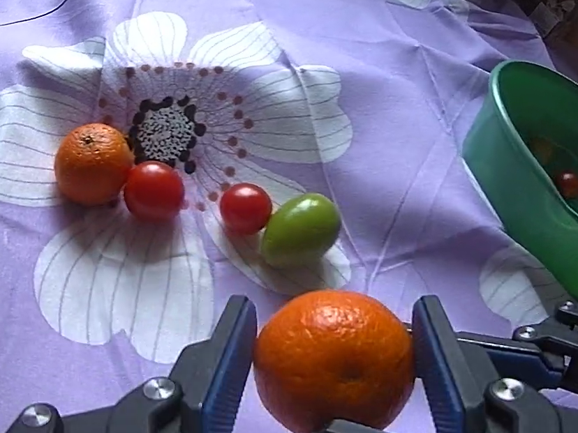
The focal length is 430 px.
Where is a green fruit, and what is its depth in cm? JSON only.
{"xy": [302, 230], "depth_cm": 20.5}
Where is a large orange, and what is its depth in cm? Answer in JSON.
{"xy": [334, 359], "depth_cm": 9.8}
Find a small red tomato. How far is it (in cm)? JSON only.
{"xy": [569, 183], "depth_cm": 33.1}
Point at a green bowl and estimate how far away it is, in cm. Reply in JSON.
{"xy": [520, 178], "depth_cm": 22.9}
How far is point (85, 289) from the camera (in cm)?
16.6
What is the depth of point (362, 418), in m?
0.10
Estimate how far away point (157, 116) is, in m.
0.23
